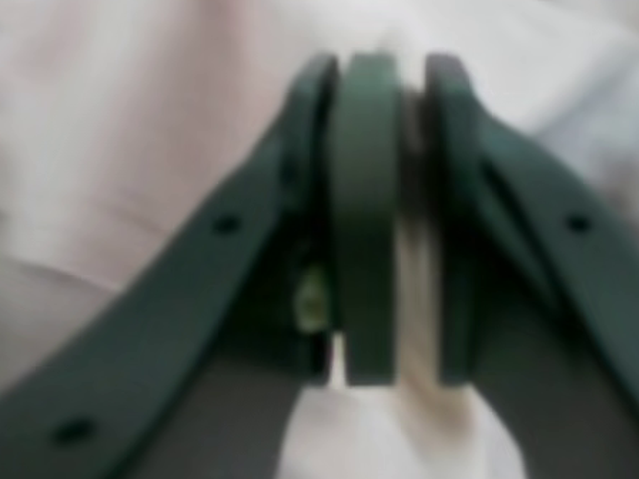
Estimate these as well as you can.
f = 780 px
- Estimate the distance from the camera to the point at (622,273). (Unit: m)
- About 0.073 m.
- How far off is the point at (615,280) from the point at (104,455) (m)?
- roughly 0.046 m
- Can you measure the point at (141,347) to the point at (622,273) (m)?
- The distance is about 0.044 m.
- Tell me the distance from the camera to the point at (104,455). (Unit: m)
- About 0.058 m.
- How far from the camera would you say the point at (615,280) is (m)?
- The camera is 0.072 m from the point at (615,280).
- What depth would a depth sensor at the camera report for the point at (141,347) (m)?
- The camera is 0.069 m from the point at (141,347).
